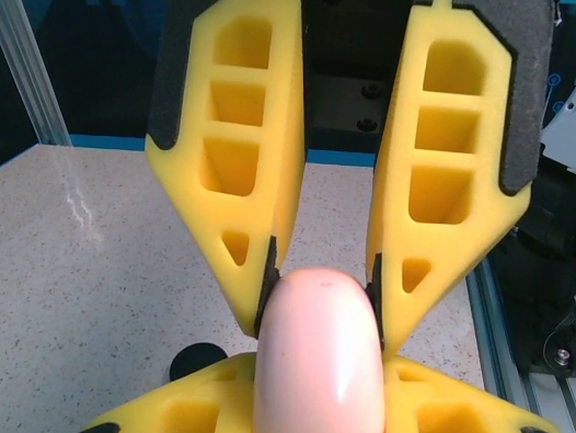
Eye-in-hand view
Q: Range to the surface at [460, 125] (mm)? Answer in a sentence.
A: That's 77 mm.
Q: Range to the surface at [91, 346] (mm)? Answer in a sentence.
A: That's 395 mm.
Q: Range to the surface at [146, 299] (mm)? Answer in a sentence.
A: That's 443 mm.
